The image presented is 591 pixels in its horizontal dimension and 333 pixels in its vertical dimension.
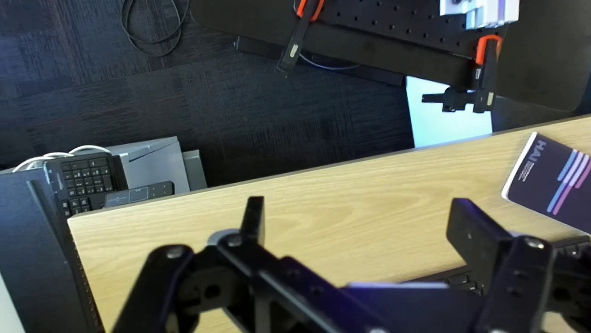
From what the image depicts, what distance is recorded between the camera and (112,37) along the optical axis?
1.245m

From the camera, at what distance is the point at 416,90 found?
50.02 inches

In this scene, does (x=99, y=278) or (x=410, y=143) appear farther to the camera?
(x=410, y=143)

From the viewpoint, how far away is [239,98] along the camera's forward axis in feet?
4.341

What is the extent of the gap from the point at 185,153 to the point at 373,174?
36.50 inches

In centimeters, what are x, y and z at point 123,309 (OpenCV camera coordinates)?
(-4.3, 3.5, 8.4)

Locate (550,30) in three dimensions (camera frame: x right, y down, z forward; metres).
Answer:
(0.385, -0.207, 0.511)

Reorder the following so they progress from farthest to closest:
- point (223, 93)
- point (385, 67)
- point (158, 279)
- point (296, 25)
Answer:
point (223, 93) > point (385, 67) > point (296, 25) > point (158, 279)

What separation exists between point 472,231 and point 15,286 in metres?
1.006

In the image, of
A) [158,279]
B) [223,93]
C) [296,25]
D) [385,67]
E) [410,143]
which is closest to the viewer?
[158,279]

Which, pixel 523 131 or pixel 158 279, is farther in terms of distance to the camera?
pixel 523 131

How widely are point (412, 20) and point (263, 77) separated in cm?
88.9

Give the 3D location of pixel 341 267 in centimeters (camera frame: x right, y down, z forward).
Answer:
(9.0, 19.3, 66.1)

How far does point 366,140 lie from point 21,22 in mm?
1343

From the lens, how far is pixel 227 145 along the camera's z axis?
1362 mm

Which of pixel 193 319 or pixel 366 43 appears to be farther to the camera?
pixel 366 43

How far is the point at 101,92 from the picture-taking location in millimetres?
1286

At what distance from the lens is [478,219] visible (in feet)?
0.449

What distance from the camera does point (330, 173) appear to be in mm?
624

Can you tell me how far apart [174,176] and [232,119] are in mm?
325

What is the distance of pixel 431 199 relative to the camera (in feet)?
2.119

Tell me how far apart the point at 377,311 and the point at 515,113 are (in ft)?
2.494

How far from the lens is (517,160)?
63.9 cm
